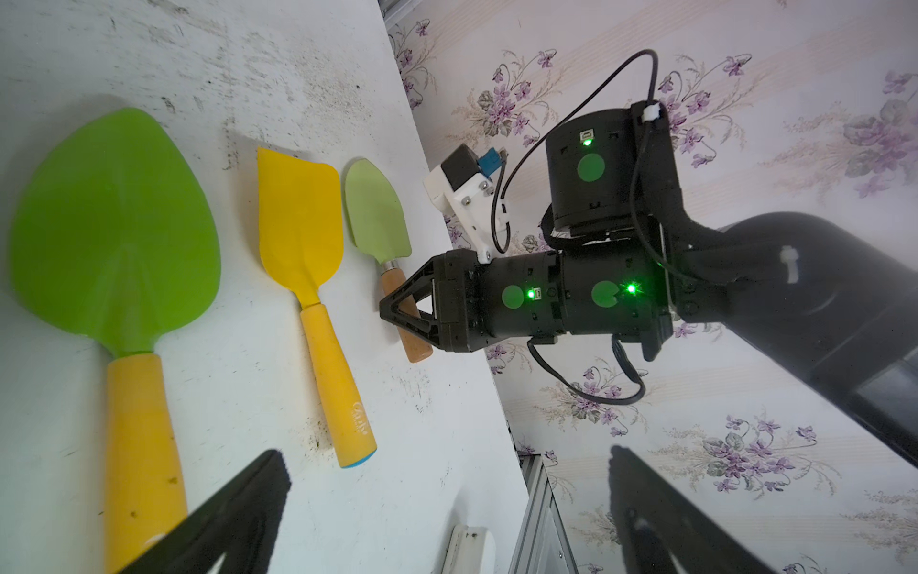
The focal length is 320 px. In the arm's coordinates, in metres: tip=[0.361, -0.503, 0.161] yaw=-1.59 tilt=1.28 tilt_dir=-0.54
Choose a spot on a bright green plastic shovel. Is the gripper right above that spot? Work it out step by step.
Bright green plastic shovel: pixel (113, 224)
Going straight down, the gripper lands at: (205, 469)
Offset right in the picture ~ -0.075 m
Offset up in the picture ~ 0.094 m
Picture right, in the arm's axes = (cos(yaw), sin(yaw)) = (cos(-1.59), sin(-1.59)) = (-0.019, -1.000)
Picture up, in the arm's axes = (-sin(yaw), cos(yaw)) = (1.000, -0.019)
Move = offset right * picture right + offset up * picture up = -0.075 * (-0.019, -1.000) + 0.094 * (1.000, -0.019) = (0.095, 0.073) m
New position = tip + move = (0.361, -0.503) + (0.095, 0.073) = (0.456, -0.430) m
Distance to move = sqrt(0.095**2 + 0.073**2) = 0.120 m
Lined up (within 0.02 m)? 0.120 >= 0.02, so no
